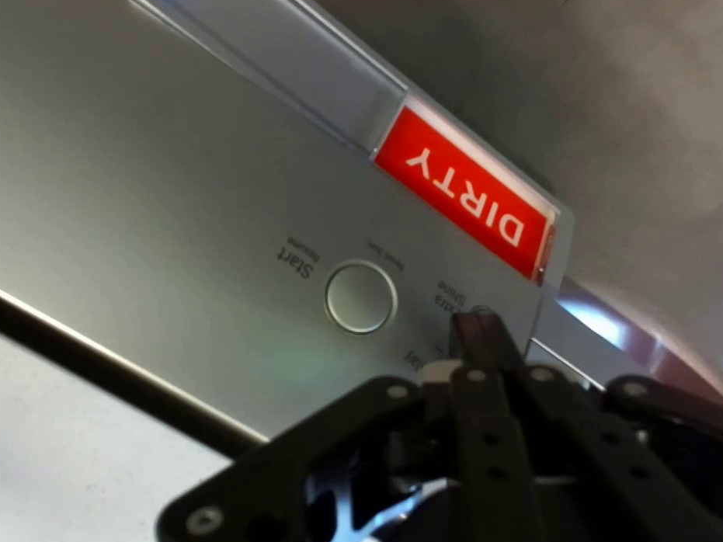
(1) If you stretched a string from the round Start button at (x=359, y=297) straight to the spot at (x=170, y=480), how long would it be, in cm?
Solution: My estimate is 6.9cm.
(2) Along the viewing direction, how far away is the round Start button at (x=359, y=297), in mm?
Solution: Depth: 167mm.
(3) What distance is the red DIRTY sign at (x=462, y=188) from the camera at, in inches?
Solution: Its depth is about 8.4in.
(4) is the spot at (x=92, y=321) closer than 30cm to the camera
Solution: yes
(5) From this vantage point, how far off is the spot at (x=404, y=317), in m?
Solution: Maybe 0.171m.
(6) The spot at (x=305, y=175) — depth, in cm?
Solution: 17.4cm, roughly.
